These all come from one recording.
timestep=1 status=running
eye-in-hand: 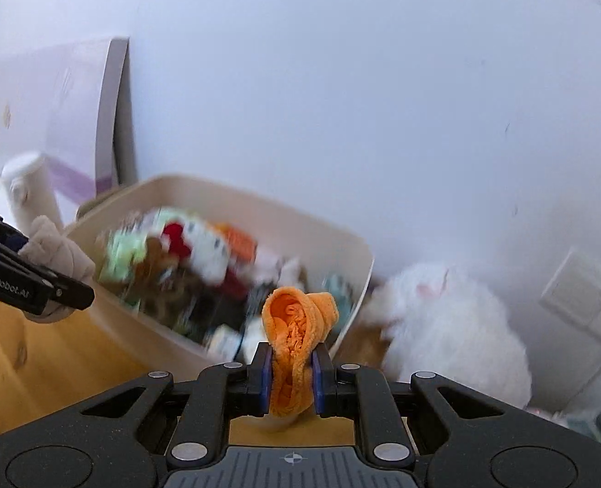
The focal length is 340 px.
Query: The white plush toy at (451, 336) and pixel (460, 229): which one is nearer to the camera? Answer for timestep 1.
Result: The white plush toy at (451, 336)
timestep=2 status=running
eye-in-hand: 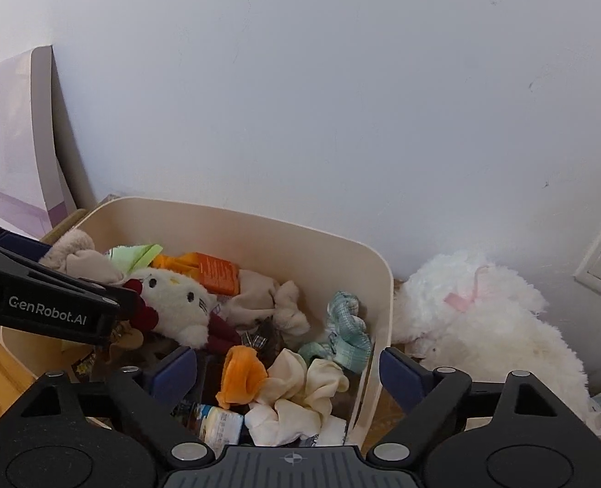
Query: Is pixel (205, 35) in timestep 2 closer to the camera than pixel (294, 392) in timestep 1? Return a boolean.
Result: False
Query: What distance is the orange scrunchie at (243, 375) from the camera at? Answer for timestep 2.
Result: 194 mm
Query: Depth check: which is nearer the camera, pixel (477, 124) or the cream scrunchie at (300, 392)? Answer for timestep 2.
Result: The cream scrunchie at (300, 392)
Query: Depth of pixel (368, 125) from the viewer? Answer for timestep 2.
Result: 287 mm
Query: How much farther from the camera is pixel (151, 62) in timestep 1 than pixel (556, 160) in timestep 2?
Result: 260 mm
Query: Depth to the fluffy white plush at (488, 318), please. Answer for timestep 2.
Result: 223 mm
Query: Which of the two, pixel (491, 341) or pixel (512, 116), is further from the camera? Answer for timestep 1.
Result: Pixel (512, 116)
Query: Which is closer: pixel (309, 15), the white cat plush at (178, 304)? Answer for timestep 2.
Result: The white cat plush at (178, 304)
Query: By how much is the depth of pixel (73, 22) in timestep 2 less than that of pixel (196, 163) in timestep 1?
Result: 211 mm
